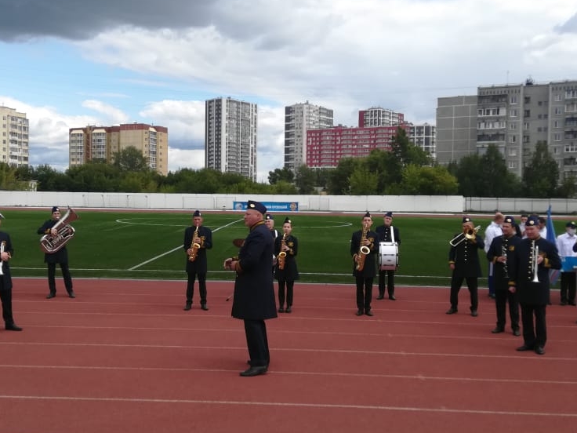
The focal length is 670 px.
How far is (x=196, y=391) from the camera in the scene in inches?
289

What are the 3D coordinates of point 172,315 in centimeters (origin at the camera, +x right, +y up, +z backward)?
(-220, -188, -1267)

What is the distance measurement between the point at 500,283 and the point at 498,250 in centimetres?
89

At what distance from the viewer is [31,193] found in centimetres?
6012

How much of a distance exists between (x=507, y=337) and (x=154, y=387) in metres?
6.15

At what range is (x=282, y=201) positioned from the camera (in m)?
58.0

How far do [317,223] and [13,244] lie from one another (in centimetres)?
2031

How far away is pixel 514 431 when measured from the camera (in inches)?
249

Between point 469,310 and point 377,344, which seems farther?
point 469,310

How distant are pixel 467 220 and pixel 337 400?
696 centimetres

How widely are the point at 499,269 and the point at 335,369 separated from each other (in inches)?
180

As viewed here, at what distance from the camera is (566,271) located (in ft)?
47.1

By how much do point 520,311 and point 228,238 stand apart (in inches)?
742

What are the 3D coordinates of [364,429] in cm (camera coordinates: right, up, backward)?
(69, -196, -624)

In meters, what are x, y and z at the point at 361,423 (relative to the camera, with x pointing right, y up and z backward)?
(0.68, -1.96, -6.43)

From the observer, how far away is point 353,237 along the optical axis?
13.5m

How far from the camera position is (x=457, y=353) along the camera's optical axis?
9.82 metres

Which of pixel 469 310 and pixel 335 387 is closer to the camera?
pixel 335 387

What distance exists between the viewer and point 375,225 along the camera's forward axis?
115ft

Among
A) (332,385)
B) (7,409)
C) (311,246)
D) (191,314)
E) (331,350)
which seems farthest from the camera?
(311,246)

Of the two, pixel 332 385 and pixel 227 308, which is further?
pixel 227 308

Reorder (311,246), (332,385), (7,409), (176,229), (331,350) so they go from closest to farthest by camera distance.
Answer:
1. (7,409)
2. (332,385)
3. (331,350)
4. (311,246)
5. (176,229)

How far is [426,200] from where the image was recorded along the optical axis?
59.2 meters
